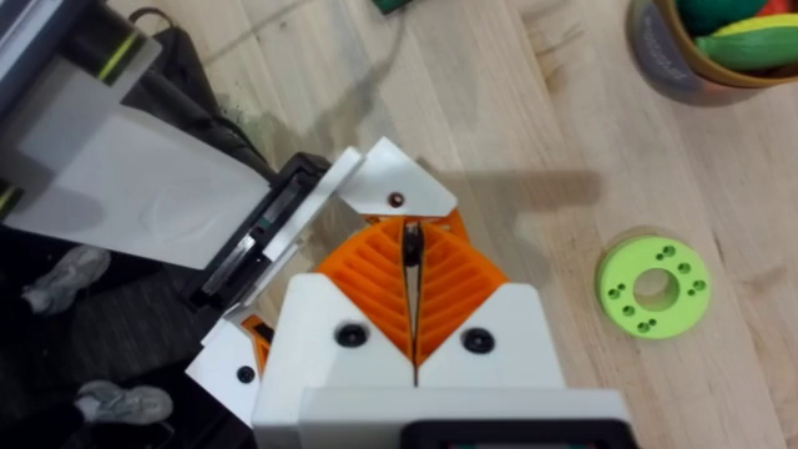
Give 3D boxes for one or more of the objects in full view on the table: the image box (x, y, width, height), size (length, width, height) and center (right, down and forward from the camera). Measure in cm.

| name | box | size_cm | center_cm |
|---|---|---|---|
| lime green plastic ring | [596, 236, 115, 103] | [8.9, 8.4, 2.1] | [21.2, 5.2, 38.8] |

